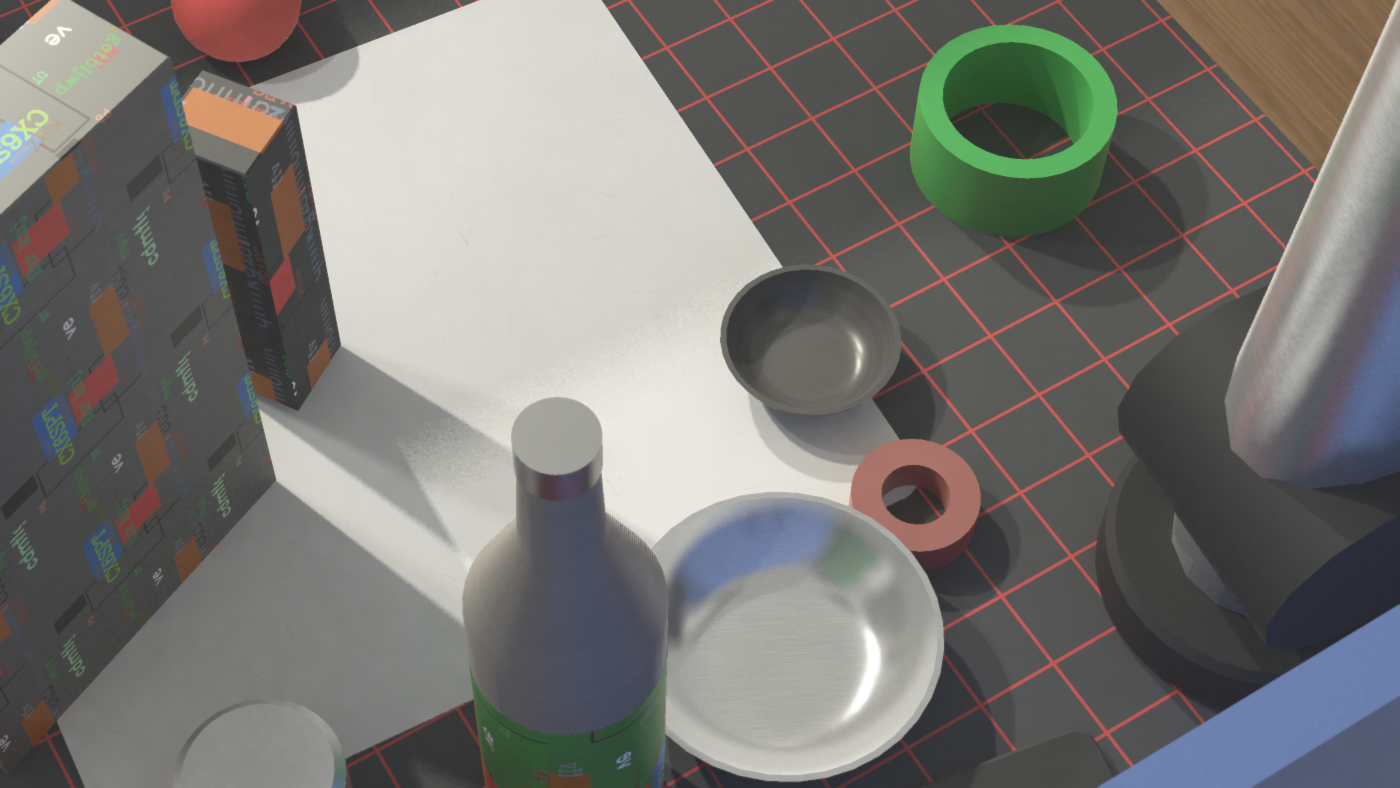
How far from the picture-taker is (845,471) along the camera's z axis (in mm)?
1120

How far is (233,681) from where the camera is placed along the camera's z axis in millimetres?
1054

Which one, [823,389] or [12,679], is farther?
[823,389]

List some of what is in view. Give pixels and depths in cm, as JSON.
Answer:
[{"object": "bowl", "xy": [794, 636], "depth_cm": 106.8}]

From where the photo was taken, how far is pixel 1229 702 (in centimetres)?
105.1

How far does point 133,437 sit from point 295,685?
14.8 cm

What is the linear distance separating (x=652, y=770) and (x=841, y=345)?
0.279m

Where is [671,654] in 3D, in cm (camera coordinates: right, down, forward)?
(-1.3, 11.6, 105.5)

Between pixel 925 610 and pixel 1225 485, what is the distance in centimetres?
15.0

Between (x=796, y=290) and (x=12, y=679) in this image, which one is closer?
(x=12, y=679)

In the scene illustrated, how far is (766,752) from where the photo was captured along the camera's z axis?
1.031 metres

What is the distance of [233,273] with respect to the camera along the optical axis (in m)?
1.049

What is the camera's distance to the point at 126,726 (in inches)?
40.98

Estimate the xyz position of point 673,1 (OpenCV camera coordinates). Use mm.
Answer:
(-14, -212, 1279)

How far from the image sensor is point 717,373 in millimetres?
1148

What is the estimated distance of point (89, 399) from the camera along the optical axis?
36.53 inches

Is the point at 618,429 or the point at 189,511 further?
the point at 618,429
